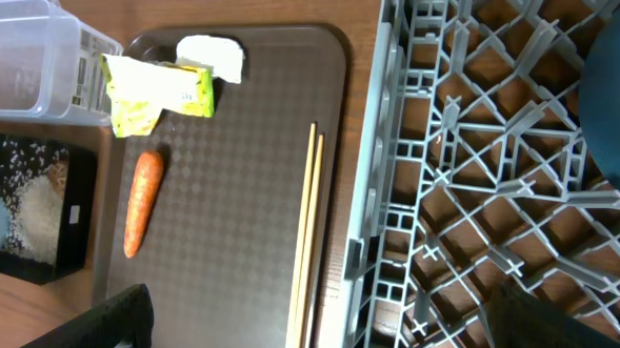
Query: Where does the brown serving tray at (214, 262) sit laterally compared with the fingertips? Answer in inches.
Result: Left: 5.1 in.
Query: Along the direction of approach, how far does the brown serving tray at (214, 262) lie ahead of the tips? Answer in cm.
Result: 24.9 cm.
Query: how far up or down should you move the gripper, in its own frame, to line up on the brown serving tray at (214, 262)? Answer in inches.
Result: Down: 6.7 in.
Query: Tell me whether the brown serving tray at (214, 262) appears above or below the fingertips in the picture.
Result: Above.
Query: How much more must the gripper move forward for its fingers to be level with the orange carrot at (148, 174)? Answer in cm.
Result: 29.4 cm.
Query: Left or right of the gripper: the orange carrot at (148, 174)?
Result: Left.
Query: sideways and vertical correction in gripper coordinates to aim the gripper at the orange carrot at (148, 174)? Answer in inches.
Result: Left: 8.1 in, down: 3.1 in.
